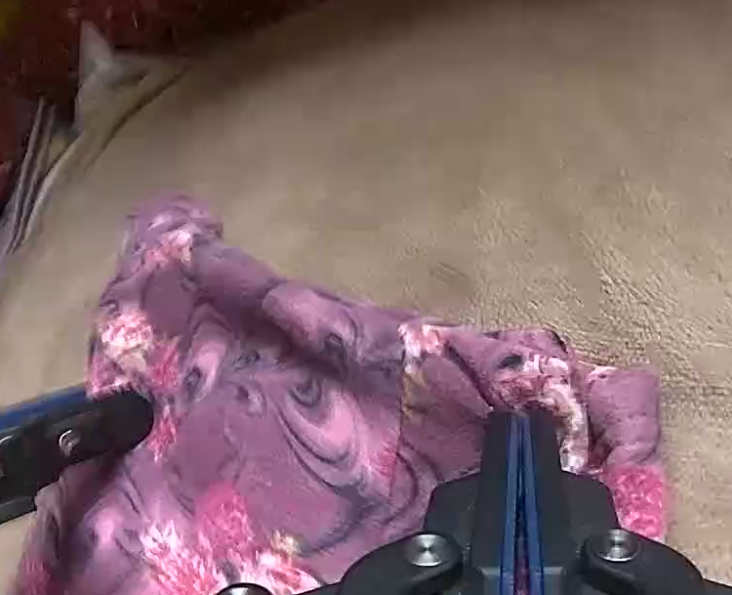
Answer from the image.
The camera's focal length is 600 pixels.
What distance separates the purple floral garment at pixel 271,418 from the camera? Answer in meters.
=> ~0.142 metres
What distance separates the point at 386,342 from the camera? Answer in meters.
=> ~0.126 metres
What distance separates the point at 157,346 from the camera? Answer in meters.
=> ~0.190 metres
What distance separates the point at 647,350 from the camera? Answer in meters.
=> ~0.117 metres
